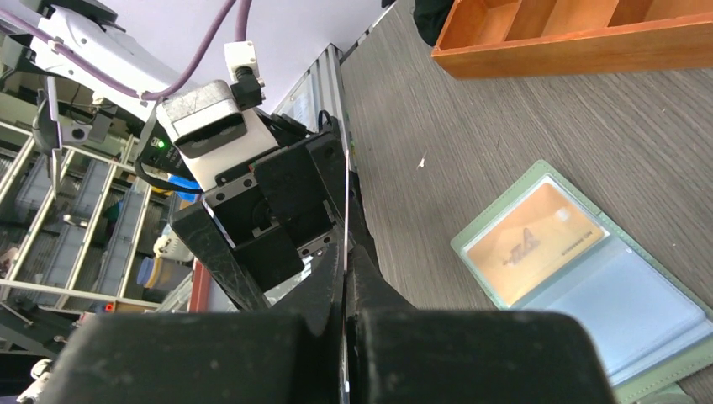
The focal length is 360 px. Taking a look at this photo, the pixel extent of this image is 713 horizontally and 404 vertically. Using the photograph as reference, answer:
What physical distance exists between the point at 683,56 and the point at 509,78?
14.0 cm

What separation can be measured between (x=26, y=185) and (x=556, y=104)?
4.729 metres

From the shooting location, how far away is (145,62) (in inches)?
15.13

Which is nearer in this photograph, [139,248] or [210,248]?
[210,248]

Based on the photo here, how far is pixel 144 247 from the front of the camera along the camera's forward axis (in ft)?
12.563

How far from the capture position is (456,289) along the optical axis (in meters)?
0.330

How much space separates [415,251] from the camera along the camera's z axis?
383 mm

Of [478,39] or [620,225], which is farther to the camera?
[478,39]

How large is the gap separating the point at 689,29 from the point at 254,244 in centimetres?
30.7

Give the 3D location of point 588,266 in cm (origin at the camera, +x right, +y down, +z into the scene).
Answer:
(16.4, 4.1, 25.0)

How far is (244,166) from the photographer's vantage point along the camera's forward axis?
0.808ft

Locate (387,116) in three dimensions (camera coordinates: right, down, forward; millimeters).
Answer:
(48, -124, 503)

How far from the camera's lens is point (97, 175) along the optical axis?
405.7 cm

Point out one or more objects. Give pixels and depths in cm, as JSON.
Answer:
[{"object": "tan card", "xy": [538, 240], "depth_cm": 27.2}]

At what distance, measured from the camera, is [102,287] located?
3.489 metres

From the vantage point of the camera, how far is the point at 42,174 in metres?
3.708

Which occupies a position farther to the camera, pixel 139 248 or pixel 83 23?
pixel 139 248

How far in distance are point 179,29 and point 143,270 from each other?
3628 millimetres
